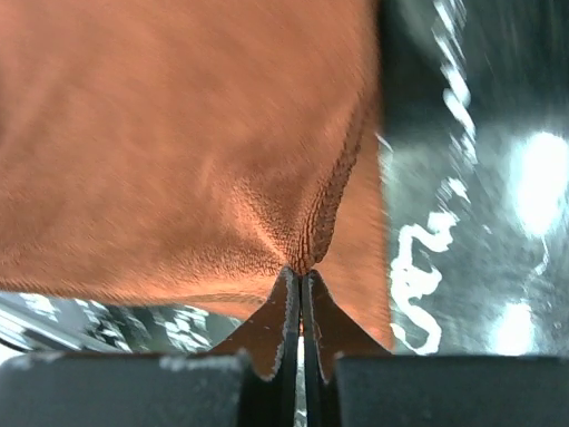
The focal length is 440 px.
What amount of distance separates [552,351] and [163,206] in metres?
0.217

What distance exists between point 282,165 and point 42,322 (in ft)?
1.723

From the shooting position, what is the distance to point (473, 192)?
188mm

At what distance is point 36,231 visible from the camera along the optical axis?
0.277 metres

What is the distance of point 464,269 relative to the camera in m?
0.210

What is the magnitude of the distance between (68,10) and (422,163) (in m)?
0.191

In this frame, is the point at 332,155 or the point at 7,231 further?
the point at 7,231

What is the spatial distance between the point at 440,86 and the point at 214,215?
123 mm

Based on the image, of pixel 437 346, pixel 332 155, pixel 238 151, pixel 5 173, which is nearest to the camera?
pixel 332 155

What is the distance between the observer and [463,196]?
192 millimetres

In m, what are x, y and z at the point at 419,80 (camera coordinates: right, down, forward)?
(0.055, -0.054, 0.176)

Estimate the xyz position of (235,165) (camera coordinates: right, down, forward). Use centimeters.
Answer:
(-2.4, -2.3, 21.5)

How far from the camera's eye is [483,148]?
0.579 feet

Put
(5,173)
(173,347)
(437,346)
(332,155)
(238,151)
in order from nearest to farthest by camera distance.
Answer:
(332,155)
(238,151)
(437,346)
(5,173)
(173,347)

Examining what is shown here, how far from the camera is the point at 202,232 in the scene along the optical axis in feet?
0.762

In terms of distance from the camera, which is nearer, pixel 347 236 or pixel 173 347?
pixel 347 236

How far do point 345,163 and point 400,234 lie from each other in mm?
56

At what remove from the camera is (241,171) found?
21.2 cm

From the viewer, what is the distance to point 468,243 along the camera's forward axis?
20.2 cm

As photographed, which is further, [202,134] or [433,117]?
[202,134]

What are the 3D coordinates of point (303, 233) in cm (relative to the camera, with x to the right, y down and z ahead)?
(0.7, 0.7, 15.8)

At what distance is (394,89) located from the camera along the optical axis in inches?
7.23

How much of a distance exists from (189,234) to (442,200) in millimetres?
131
